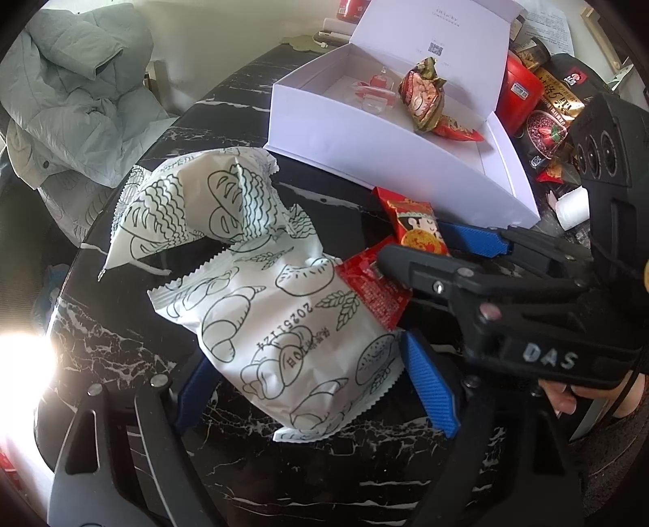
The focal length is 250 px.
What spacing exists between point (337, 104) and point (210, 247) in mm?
118

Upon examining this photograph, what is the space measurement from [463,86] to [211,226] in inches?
14.01

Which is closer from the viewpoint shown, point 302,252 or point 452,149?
point 302,252

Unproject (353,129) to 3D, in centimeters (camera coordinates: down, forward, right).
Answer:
(-8.5, 14.6, 2.4)

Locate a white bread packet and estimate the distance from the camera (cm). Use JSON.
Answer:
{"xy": [280, 333], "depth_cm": 8.5}

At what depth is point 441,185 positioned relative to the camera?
15.5 cm

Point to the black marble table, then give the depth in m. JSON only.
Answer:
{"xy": [122, 337], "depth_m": 0.105}

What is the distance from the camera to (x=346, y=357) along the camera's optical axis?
0.304 ft

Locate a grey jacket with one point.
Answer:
(77,93)

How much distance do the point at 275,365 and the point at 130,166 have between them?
23.10 inches

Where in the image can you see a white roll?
[572, 207]

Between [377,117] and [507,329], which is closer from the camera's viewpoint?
[507,329]

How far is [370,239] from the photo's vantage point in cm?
16.3

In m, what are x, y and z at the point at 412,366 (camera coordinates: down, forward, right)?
(0.047, 0.097, 0.042)

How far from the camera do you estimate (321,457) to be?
0.099 m

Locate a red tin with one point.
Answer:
(521, 93)

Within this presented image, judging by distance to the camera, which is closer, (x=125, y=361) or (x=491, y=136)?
(x=125, y=361)

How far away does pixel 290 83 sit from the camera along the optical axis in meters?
0.153

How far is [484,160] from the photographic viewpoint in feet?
0.800

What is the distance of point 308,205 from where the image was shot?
0.546ft

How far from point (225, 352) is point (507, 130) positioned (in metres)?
0.485

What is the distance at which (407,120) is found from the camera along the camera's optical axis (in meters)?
0.248
